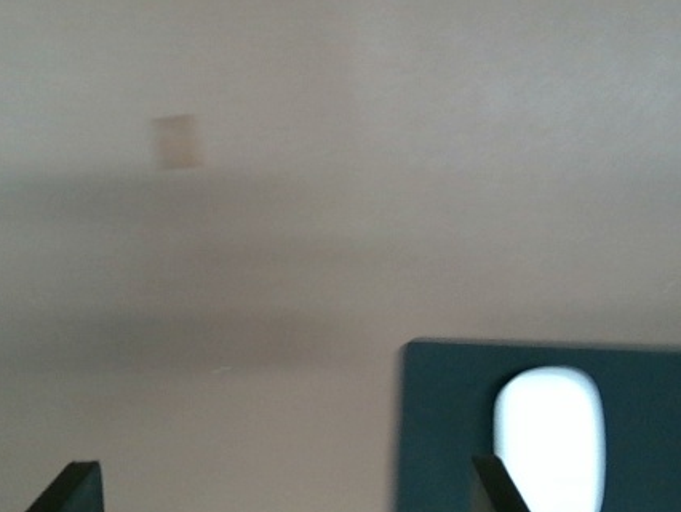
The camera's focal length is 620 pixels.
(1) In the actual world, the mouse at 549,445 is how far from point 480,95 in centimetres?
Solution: 20.8
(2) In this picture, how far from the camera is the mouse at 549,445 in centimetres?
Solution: 37.1
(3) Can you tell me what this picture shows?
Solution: A slightly blurry view of a pale surface with a white computer mouse on a dark mouse pad at the lower right, a small tan square at the upper left, and two dark gripper tips at the bottom edge.
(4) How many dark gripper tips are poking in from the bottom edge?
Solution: Two gripper tips.
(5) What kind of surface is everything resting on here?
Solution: It's a plain, smooth, pale greyish-beige surface, like a tabletop.
